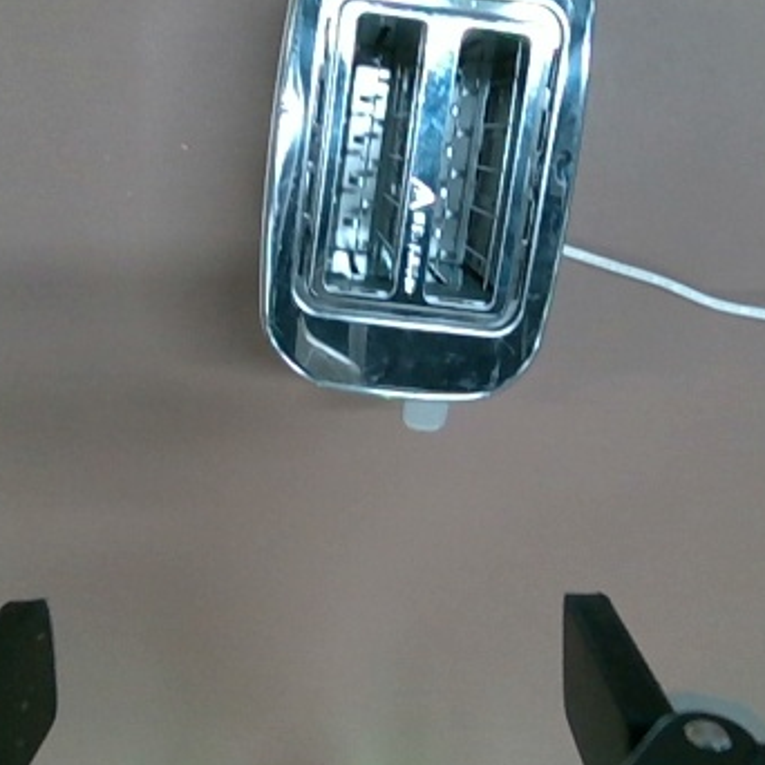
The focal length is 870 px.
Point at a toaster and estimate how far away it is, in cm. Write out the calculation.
Location: (426, 171)
Endpoints: (272, 131), (575, 172)
Size in the image = sqrt((575 - 272)^2 + (172 - 131)^2) = 306 px
Actual size ≈ 15.5 cm
Depth = focal length * actual size / size in the image = 870 * 15.5 / 306 = 44.1 cm
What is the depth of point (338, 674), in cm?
67.9
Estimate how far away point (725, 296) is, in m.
0.64
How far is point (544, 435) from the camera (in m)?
0.65
